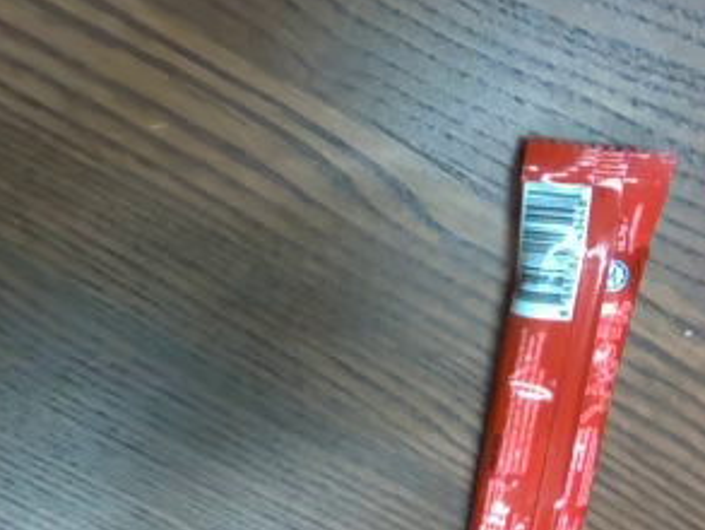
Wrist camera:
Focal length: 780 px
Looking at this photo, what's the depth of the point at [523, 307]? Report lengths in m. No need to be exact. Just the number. 0.20
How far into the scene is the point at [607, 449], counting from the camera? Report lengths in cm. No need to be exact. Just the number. 22
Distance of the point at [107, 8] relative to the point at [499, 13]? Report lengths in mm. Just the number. 92
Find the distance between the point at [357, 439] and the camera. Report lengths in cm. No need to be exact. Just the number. 21
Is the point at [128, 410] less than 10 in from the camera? yes
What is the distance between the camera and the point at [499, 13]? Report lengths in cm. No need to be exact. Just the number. 19
